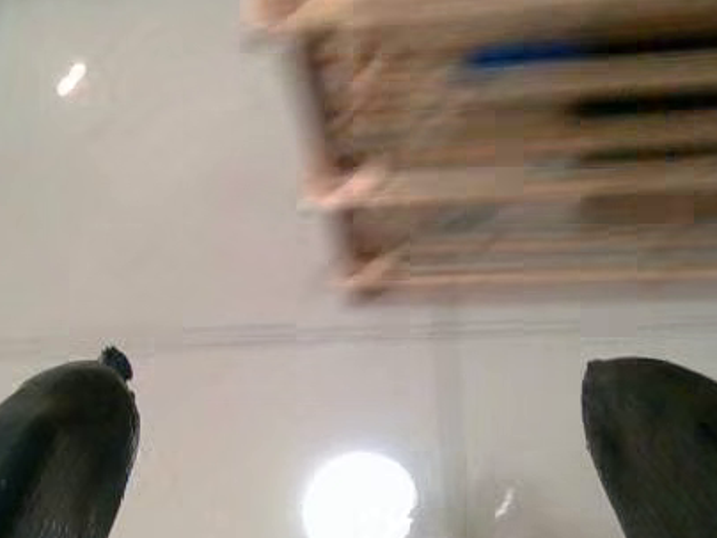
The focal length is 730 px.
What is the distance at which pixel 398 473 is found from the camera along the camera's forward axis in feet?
2.405

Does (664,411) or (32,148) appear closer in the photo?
(664,411)

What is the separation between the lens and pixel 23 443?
2.68 inches

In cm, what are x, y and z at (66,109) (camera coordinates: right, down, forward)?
(-36.9, -20.2, 90.2)

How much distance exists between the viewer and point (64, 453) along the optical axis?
72mm

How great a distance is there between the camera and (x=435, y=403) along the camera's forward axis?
75.9 cm

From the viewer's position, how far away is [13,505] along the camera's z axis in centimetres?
6.2

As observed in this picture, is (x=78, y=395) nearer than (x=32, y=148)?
Yes

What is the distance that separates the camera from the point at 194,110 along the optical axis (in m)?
0.880

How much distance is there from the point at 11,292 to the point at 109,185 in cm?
17.1

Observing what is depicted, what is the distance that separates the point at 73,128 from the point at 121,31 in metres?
0.146

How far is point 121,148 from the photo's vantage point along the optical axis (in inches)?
34.48

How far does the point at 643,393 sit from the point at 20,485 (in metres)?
0.068

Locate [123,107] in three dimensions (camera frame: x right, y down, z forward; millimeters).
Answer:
(-293, -201, 895)

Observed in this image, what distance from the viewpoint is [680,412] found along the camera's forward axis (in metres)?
0.079

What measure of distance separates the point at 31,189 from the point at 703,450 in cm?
91.5

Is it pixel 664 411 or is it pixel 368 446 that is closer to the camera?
pixel 664 411

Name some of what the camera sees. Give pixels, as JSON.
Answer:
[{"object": "wooden rack", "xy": [561, 98]}]
